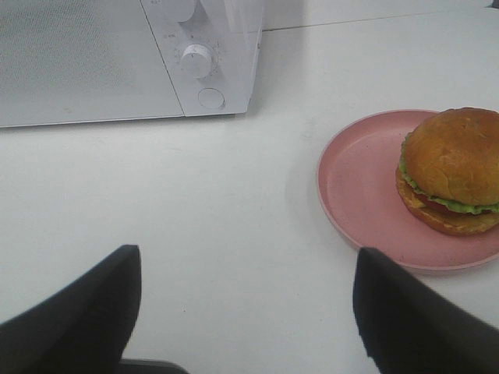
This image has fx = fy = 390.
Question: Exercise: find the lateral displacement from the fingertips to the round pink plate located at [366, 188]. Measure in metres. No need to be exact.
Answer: 0.13 m to the right

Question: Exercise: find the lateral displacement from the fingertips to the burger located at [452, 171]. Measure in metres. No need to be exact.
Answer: 0.18 m to the right

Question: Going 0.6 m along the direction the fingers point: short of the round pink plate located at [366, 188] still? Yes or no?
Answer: No

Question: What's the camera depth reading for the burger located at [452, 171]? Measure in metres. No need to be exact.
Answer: Approximately 0.34 m

